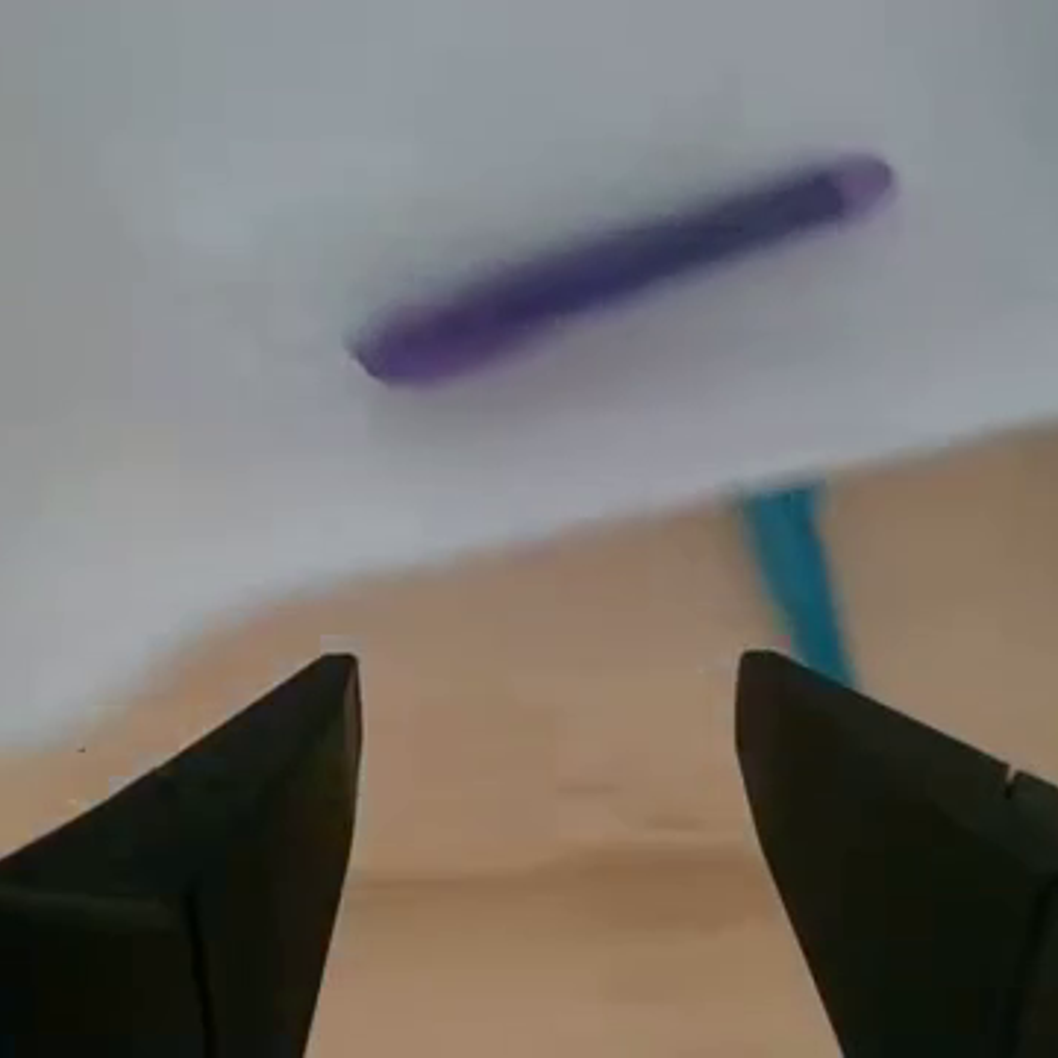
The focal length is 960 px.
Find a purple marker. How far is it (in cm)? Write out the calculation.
Position in the image: (445, 336)
Opposite edges: (364, 367), (883, 161)
Size in pixels = √((883 - 364)² + (367 - 161)²) = 558 px
True size ≈ 9.2 cm
Depth = focal length × true size / size in pixels = 960 × 9.2 / 558 = 15.8 cm
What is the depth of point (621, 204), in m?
0.156
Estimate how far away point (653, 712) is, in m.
0.198
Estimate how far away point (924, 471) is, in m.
0.177
